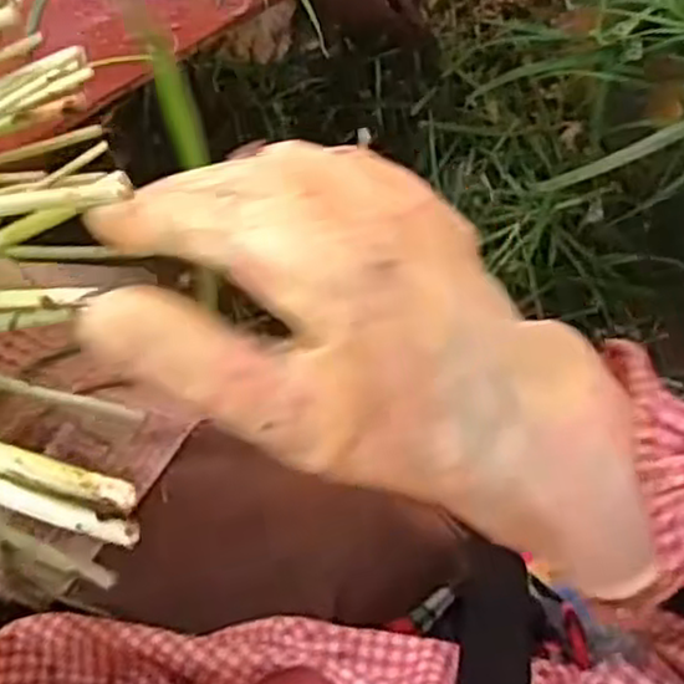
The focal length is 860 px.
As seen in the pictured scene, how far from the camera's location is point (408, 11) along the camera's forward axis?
0.821 m

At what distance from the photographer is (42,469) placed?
0.263 m

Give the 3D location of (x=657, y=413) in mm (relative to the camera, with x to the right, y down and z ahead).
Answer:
(97, 20, 275)

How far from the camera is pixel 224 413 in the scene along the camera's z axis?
0.243 meters

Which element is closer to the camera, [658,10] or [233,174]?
[233,174]

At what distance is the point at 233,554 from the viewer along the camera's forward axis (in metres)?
0.426

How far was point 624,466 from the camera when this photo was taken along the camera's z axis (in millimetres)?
263

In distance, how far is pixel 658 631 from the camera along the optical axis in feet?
1.133

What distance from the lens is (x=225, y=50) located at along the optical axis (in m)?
0.845

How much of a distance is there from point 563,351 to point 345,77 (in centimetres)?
61.5

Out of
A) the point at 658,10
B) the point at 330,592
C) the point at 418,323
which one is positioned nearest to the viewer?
the point at 418,323

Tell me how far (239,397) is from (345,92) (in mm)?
643

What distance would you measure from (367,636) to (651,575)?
16.9 centimetres

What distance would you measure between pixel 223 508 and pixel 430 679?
11.8 centimetres

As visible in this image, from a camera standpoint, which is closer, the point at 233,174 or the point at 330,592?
the point at 233,174

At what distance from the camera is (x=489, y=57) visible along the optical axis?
874mm

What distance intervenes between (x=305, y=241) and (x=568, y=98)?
699 mm

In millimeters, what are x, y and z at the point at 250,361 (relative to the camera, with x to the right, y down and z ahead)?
(-25, 4, 242)

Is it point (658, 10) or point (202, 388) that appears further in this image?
point (658, 10)

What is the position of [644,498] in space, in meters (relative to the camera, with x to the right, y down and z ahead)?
(0.088, 0.043, 0.264)

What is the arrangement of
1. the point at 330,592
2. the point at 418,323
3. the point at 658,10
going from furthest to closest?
1. the point at 658,10
2. the point at 330,592
3. the point at 418,323

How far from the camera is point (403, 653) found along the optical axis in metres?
0.395
